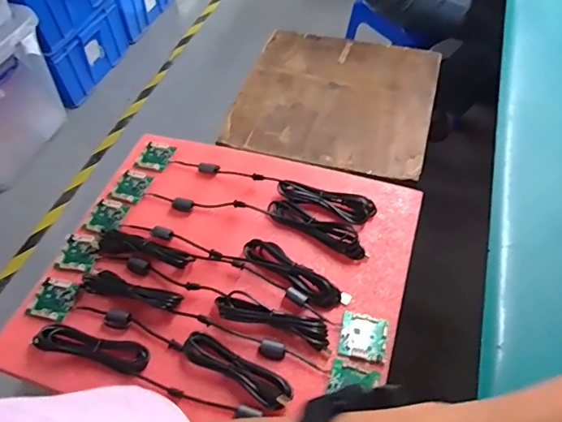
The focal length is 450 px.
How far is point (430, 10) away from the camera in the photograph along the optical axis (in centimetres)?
111.5

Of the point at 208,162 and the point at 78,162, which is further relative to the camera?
the point at 78,162

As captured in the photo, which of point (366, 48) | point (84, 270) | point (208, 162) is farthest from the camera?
point (366, 48)

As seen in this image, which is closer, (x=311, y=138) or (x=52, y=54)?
(x=311, y=138)

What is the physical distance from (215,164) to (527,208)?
1.558ft

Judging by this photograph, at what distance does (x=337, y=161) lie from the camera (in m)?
0.87

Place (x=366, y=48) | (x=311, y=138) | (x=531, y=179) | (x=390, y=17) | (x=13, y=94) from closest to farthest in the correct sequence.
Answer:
(x=531, y=179), (x=311, y=138), (x=366, y=48), (x=390, y=17), (x=13, y=94)

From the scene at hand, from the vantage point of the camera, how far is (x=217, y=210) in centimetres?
70.1

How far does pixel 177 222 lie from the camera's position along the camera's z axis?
0.70m

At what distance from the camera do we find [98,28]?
1748mm

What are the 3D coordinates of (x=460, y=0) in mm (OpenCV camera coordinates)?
(425, -500, 1075)

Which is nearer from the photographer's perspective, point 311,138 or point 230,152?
point 230,152

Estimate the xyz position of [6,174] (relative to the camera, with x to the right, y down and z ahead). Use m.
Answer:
(-0.964, -0.130, 1.590)

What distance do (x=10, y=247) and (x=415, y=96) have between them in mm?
1260

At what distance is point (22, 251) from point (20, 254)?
15 millimetres

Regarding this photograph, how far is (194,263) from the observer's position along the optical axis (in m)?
0.64

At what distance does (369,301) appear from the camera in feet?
2.02

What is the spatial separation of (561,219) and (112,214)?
0.60m

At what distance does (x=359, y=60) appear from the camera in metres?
1.07

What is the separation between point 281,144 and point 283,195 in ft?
0.75

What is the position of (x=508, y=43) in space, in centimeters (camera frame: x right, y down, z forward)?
(31.1, -22.9, 61.8)

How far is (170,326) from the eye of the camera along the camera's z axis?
603 millimetres

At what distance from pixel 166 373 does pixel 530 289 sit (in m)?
0.42
